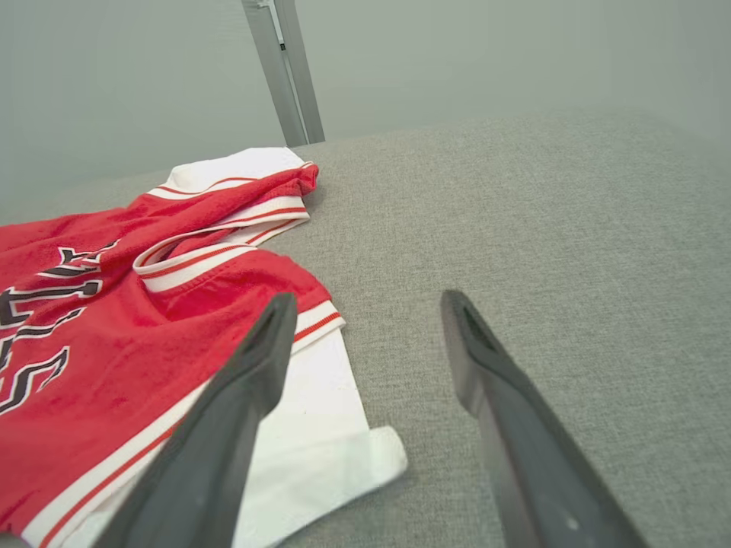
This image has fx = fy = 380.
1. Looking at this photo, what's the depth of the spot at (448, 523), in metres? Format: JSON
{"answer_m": 0.139}
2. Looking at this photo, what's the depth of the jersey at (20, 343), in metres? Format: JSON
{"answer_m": 0.211}
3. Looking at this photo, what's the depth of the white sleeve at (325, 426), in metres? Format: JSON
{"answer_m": 0.167}
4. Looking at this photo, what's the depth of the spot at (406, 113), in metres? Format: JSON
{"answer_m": 0.677}
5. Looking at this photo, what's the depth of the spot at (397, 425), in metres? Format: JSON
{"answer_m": 0.165}
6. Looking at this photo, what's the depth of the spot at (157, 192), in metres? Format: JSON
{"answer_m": 0.320}
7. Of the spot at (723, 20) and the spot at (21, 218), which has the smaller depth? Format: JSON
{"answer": "spot at (21, 218)"}
